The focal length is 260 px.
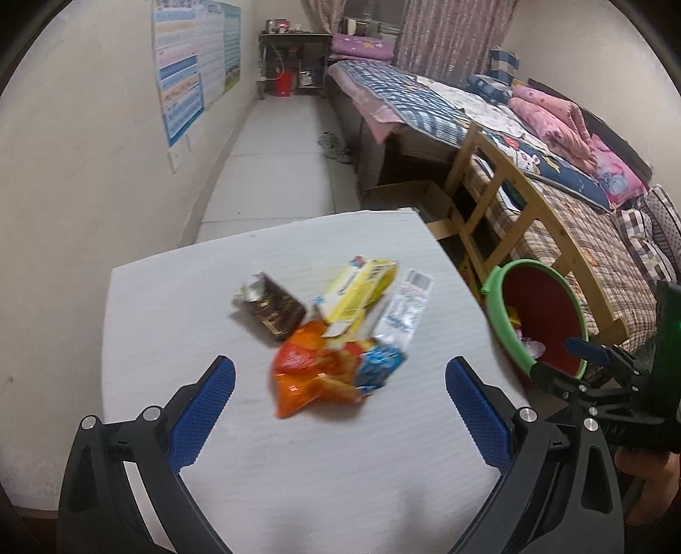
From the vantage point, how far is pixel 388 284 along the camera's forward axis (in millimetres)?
314

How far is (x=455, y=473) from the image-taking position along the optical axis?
0.729ft

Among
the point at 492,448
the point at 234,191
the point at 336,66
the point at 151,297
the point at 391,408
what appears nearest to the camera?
the point at 492,448

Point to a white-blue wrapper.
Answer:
(404, 311)

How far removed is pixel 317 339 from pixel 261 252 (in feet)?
0.538

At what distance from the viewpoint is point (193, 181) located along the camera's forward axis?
0.887 meters

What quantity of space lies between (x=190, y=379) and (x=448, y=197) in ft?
2.981

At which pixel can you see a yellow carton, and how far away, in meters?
[358, 294], 0.298 meters

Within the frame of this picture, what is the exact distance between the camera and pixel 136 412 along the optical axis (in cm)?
20.9

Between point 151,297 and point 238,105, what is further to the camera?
point 238,105

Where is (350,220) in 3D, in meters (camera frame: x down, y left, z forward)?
(-0.108, -0.014, 0.418)

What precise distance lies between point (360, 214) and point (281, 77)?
2.524 m

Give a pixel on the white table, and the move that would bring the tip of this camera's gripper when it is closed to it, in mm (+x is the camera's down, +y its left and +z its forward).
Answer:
[170, 324], offset (13, 217, 149)

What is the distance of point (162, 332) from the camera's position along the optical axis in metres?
0.272

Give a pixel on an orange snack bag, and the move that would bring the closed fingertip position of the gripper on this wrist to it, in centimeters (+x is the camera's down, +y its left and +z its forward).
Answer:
(307, 379), offset (5.5, 3.3, 11.1)

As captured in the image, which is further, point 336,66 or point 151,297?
point 336,66

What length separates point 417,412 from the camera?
0.864 feet

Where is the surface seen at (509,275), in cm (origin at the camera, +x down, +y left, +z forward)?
(-2.1, -30.4, 40.6)

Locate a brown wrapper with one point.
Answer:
[268, 307]

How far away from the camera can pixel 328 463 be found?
223 mm

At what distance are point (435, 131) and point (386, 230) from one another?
0.586 meters

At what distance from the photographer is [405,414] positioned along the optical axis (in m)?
0.261
